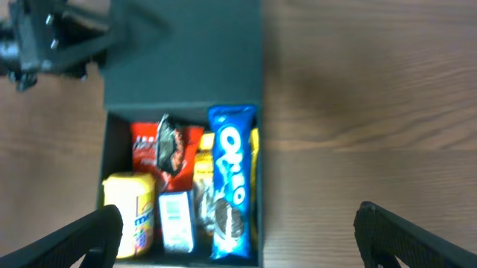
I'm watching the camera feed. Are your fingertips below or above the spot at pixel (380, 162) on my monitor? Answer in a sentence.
In the picture, the fingertips are below the spot at pixel (380, 162).

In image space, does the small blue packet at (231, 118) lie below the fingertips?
No.

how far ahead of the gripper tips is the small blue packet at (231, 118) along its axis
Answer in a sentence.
Looking down the gripper's axis, the fingertips are behind the small blue packet at (231, 118) by 189 mm.

